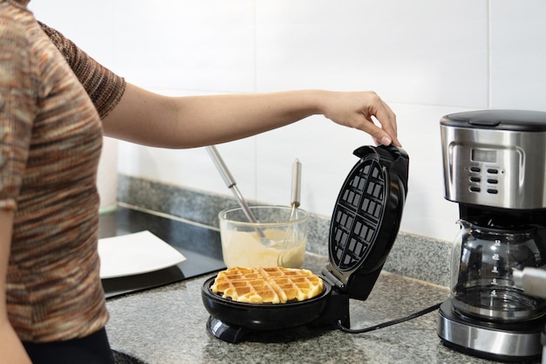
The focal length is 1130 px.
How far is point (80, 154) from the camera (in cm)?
134.3
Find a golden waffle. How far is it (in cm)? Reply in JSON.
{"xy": [267, 285], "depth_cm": 173.3}
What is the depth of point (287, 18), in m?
2.123
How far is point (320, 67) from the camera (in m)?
2.078
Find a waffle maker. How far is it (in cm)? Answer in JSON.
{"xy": [346, 252], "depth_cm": 173.7}
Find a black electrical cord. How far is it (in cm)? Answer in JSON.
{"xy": [388, 322], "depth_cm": 175.6}
